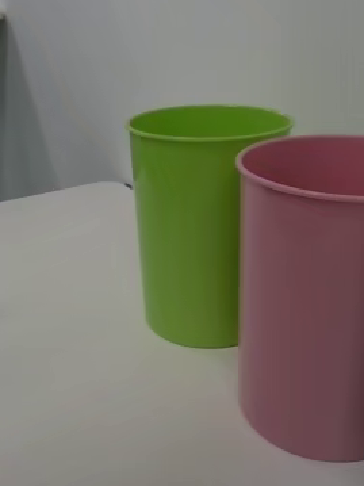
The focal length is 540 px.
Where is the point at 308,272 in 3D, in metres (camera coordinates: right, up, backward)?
(0.082, -0.020, -0.347)

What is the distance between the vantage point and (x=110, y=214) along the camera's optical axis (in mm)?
926

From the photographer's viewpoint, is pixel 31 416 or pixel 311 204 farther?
pixel 31 416

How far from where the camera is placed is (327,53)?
586 mm

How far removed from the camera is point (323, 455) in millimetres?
407

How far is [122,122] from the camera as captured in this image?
104.0 cm

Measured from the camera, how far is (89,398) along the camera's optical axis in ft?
1.59

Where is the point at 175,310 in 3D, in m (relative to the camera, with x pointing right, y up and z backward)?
(-0.007, -0.070, -0.547)

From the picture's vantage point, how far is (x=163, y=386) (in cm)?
49.8

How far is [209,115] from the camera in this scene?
607 millimetres

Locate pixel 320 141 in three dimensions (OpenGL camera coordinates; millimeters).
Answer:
(116, 84, -460)

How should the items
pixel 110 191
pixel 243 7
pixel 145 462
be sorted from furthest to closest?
pixel 110 191 → pixel 243 7 → pixel 145 462

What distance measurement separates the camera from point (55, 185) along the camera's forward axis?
1477 millimetres

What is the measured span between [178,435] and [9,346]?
0.23 m

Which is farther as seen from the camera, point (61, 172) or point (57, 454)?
point (61, 172)

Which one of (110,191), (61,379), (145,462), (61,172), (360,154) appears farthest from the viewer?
(61,172)

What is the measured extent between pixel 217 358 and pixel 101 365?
11.7 centimetres

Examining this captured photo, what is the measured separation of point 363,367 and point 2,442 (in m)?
0.30

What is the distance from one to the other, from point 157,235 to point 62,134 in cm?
89.8

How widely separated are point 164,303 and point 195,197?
0.423 ft

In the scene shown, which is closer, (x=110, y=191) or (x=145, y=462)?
(x=145, y=462)

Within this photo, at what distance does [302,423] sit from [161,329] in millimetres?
210

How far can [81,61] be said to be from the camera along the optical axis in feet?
3.73
